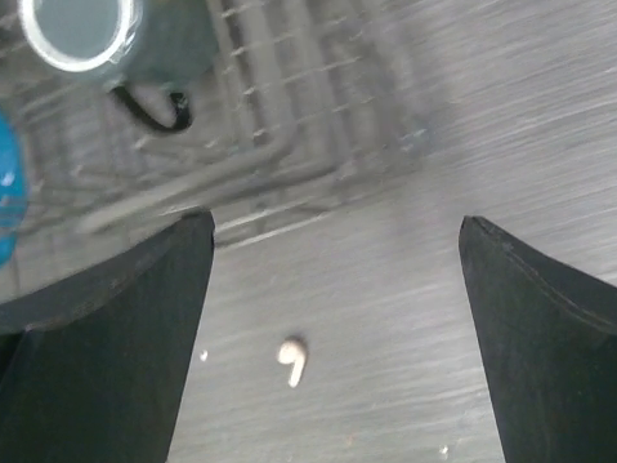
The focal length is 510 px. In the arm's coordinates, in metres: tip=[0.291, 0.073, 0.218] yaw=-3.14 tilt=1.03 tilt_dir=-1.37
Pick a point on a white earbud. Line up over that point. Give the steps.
White earbud: pixel (294, 351)
Where the gripper would land: (432, 228)
Error right in the image ≈ -0.095 m
Error up in the image ≈ -0.086 m
Image right, in the arm's axes = (cos(yaw), sin(yaw)) = (cos(-3.14), sin(-3.14)) = (-1.000, -0.002)
Image up, in the arm's axes = (-sin(yaw), cos(yaw)) = (0.002, -1.000)
Move = error right × image right + error up × image up = -0.095 × (-1.000, -0.002) + (-0.086) × (0.002, -1.000) = (0.095, 0.086) m
New position = tip + move = (0.291, 0.073) + (0.095, 0.086) = (0.386, 0.159) m
Length of the move = √(0.095² + 0.086²) = 0.128 m
Lined up before moving (within 0.02 m)? 0.128 ≥ 0.02, so no
